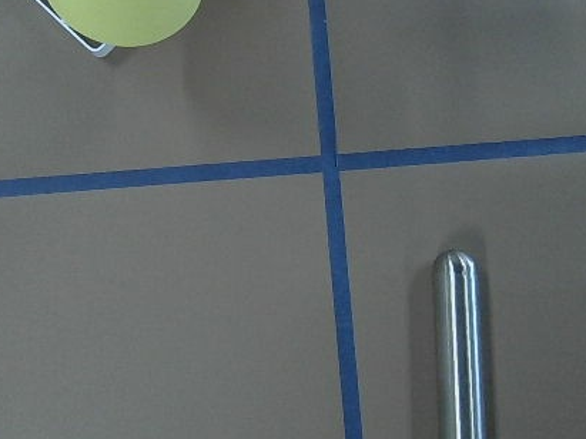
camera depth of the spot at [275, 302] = 38.3 centimetres
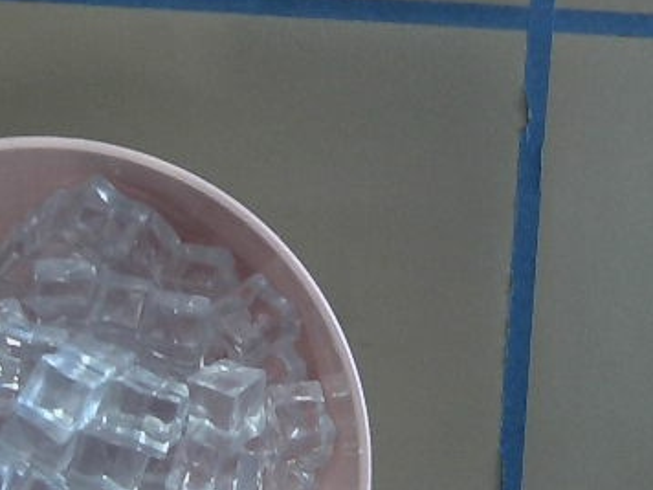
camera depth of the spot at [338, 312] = 35.2 centimetres
